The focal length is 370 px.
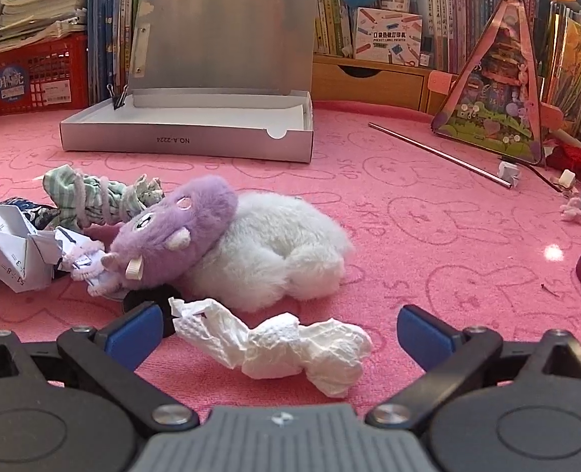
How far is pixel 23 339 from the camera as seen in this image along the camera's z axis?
15.8 centimetres

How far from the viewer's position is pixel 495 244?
0.27 meters

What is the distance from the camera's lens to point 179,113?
53.1cm

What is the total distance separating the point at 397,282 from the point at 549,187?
0.33 m

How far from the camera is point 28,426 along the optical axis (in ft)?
0.15

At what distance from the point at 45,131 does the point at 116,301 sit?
42.4cm

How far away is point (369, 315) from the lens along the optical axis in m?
0.20

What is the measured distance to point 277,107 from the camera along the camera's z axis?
560 millimetres

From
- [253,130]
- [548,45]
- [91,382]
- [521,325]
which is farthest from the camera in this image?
[548,45]

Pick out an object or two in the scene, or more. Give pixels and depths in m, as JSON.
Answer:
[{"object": "pink triangular toy", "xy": [505, 102], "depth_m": 0.464}, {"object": "plush toy", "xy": [237, 243], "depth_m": 0.186}, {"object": "metal rod", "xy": [439, 153], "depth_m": 0.447}, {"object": "crumpled white tissue", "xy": [283, 347], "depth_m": 0.151}]

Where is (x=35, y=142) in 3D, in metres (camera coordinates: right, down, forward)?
(-0.347, -0.123, 0.414)

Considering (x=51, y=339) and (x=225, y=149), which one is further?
(x=225, y=149)

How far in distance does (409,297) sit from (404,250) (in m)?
0.05

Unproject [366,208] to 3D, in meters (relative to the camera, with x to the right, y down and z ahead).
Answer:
(0.063, -0.023, 0.309)

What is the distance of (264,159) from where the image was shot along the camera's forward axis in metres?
0.38

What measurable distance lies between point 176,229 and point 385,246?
152 mm

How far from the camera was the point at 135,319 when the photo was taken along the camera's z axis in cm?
10.7

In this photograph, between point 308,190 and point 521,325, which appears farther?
point 308,190
